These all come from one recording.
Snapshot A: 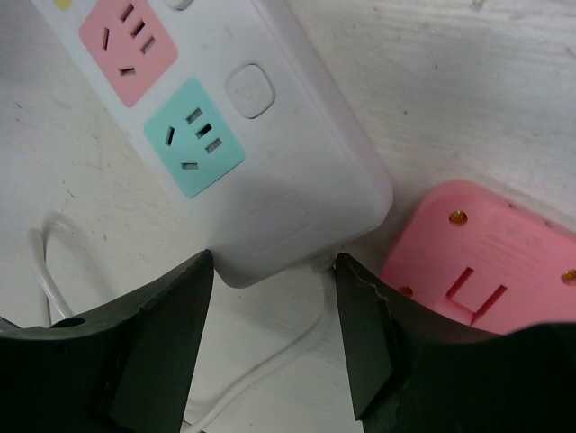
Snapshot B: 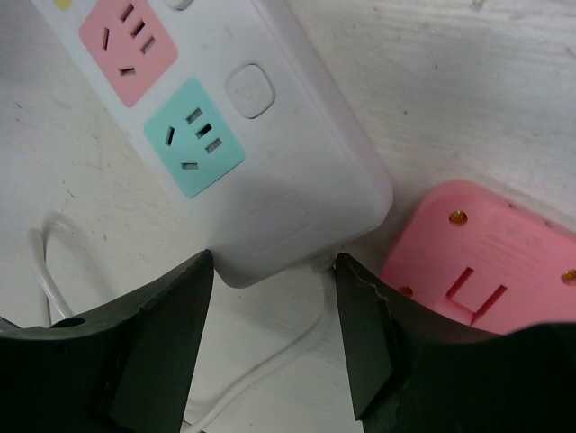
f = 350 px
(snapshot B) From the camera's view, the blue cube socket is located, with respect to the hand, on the left.
